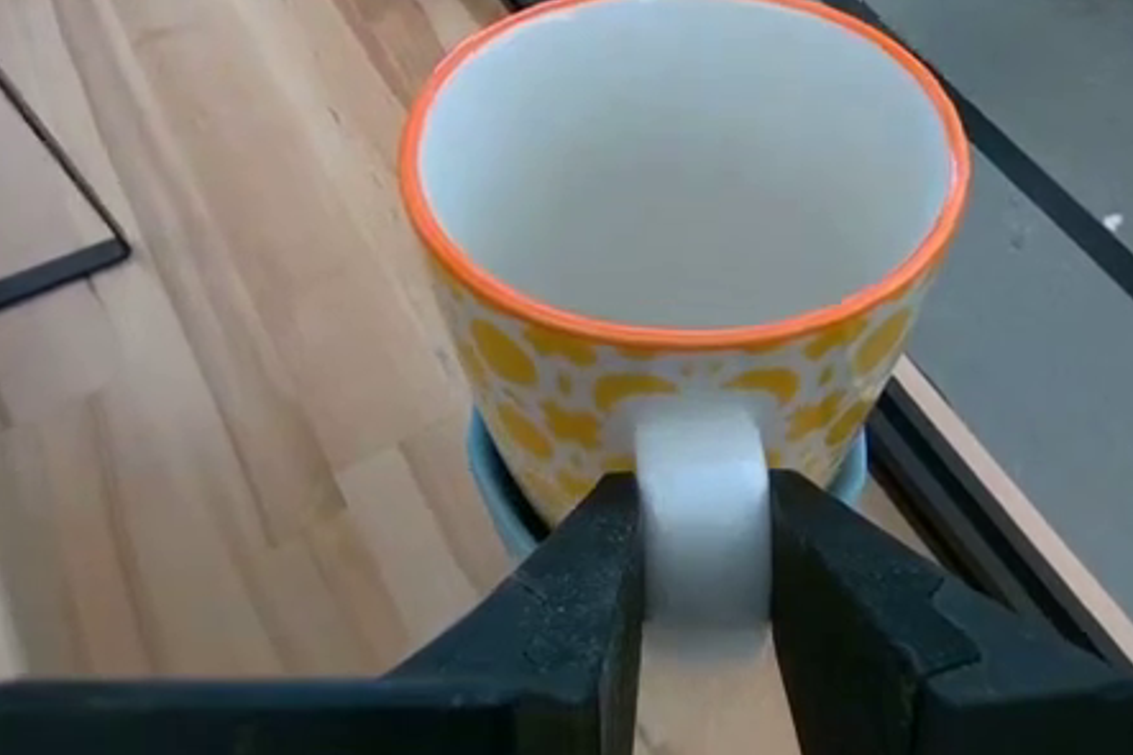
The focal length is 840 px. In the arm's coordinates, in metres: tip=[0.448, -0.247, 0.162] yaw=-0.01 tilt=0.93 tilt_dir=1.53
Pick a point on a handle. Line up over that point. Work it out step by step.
Handle: at (696, 436)
Going straight down, the gripper lands at: (714, 497)
Offset right in the image ≈ -0.002 m
Offset up in the image ≈ 0.008 m
Image right, in the arm's axes = (cos(yaw), sin(yaw)) = (cos(-0.01), sin(-0.01)) = (1.000, -0.010)
Image up, in the arm's axes = (-sin(yaw), cos(yaw)) = (0.010, 1.000)
Move = offset right · image right + offset up · image up = -0.002 · (1.000, -0.010) + 0.008 · (0.010, 1.000) = (-0.002, 0.008) m
Goal = tip + move = (0.448, -0.247) + (-0.002, 0.008) = (0.446, -0.239) m
Distance to move = √((-0.002)² + 0.008²) = 0.008 m
Lined up before moving (within 0.02 m)? 0.008 < 0.02, so yes
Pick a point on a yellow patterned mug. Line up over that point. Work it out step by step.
Yellow patterned mug: at (684, 162)
Going straight down, the gripper lands at: (714, 497)
Offset right in the image ≈ 0.000 m
Offset up in the image ≈ 0.077 m
Image right, in the arm's axes = (cos(yaw), sin(yaw)) = (cos(-0.01), sin(-0.01)) = (1.000, -0.010)
Image up, in the arm's axes = (-sin(yaw), cos(yaw)) = (0.010, 1.000)
Move = offset right · image right + offset up · image up = 0.000 · (1.000, -0.010) + 0.077 · (0.010, 1.000) = (0.001, 0.077) m
Goal = tip + move = (0.448, -0.247) + (0.001, 0.077) = (0.449, -0.170) m
Distance to move = √(0.001² + 0.077²) = 0.077 m
Lined up before moving (within 0.02 m)? 0.077 ≥ 0.02, so no
